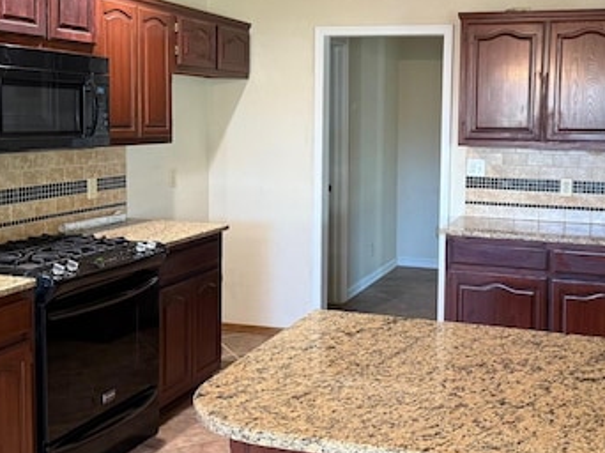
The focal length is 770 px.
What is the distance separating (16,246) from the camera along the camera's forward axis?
11.6ft

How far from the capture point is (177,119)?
16.5ft

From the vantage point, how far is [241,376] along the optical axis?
1.86 meters

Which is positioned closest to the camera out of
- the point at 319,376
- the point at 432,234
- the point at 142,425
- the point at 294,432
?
the point at 294,432

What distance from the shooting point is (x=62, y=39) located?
3331 mm

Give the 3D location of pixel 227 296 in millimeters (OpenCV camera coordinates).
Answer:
(-517, 487, 5559)

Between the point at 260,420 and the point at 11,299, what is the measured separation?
5.44ft

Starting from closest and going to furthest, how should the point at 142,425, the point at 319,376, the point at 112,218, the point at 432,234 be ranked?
the point at 319,376
the point at 142,425
the point at 112,218
the point at 432,234

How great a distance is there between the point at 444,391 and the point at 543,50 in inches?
114

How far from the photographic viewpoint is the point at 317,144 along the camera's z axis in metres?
5.15

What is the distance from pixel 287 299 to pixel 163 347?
1.57 m

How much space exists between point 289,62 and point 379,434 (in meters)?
3.94

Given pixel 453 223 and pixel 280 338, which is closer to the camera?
pixel 280 338

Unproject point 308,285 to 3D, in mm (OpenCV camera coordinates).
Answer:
(52, 402, 5333)

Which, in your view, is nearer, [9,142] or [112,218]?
[9,142]

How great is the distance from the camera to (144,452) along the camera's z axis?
3.71 metres

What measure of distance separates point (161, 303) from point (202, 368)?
0.61 meters

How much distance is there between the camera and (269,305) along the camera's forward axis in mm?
5453

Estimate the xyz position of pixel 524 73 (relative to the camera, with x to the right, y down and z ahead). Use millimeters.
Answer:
(1239, -854, 4161)

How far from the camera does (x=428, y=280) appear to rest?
7.27 meters

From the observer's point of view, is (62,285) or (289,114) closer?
(62,285)

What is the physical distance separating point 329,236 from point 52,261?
3.08m

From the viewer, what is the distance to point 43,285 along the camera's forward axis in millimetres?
3038
